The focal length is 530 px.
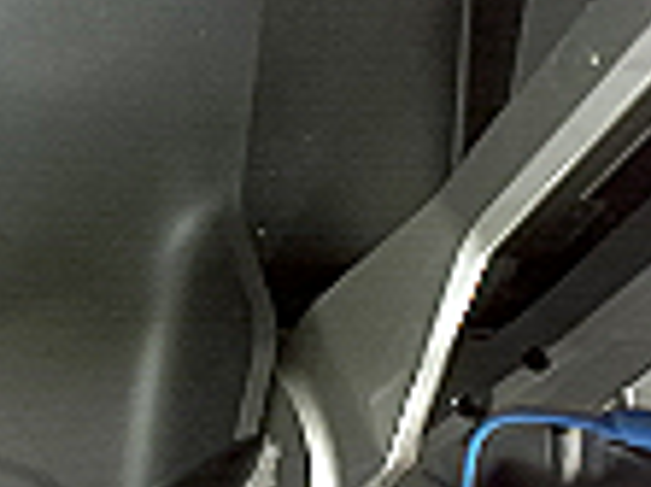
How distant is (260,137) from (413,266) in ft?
0.464

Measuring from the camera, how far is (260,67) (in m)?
0.290

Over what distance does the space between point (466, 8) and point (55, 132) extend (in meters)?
0.289

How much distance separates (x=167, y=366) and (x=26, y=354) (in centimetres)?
5.6

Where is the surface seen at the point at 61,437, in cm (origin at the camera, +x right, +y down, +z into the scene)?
(-11.1, 8.2, 22.0)

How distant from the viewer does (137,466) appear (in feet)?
0.780

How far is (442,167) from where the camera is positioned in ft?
1.236

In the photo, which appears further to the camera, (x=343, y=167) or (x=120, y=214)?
(x=343, y=167)

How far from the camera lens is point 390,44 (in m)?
0.338

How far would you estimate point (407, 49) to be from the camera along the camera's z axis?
346 mm

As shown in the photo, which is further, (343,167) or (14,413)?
(343,167)

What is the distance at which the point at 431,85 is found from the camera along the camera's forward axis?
1.184 feet

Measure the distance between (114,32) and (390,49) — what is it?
181 millimetres

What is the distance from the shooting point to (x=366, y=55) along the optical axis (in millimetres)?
328

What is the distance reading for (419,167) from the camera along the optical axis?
365 mm

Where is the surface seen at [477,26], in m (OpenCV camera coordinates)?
(0.106, -0.151, 0.369)

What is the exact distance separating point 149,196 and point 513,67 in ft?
0.847

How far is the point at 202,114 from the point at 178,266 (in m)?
0.070

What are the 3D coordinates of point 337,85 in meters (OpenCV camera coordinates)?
(0.007, -0.095, 0.318)

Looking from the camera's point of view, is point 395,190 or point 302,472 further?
point 395,190

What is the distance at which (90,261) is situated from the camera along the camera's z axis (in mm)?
219
